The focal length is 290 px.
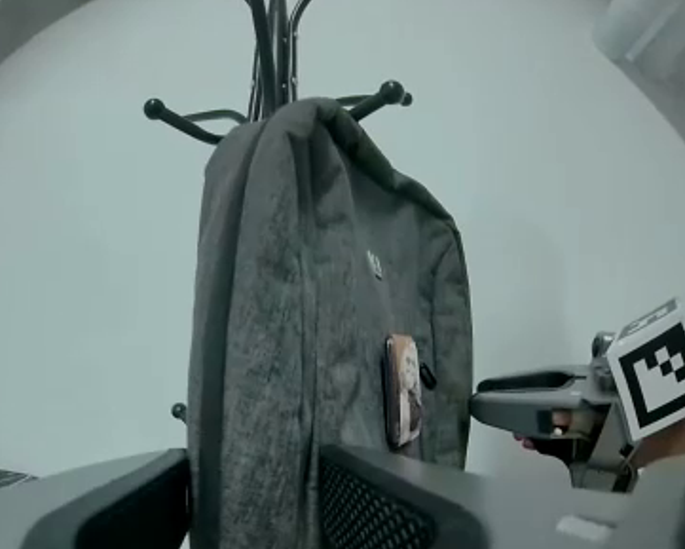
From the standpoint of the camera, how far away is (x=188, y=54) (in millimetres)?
635

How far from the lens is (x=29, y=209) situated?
1.682 ft

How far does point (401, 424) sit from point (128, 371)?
0.565 metres

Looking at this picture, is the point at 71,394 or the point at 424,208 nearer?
the point at 424,208

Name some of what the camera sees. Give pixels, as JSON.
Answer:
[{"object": "backpack", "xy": [298, 306]}]

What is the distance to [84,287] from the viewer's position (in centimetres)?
47.9

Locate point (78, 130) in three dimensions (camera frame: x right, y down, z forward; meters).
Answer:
(-0.730, -0.468, 0.575)

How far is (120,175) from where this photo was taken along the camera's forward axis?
1.784 feet

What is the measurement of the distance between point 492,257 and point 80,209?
934mm

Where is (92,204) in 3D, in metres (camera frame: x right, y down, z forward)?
(-0.596, -0.198, 0.525)

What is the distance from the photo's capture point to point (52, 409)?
1.325 ft

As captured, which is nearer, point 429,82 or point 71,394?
point 71,394

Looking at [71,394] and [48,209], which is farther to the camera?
[48,209]

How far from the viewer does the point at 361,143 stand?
182mm

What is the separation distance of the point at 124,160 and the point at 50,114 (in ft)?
1.678

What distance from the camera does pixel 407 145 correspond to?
590 mm

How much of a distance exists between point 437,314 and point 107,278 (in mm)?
638

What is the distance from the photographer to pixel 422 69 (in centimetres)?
64.2
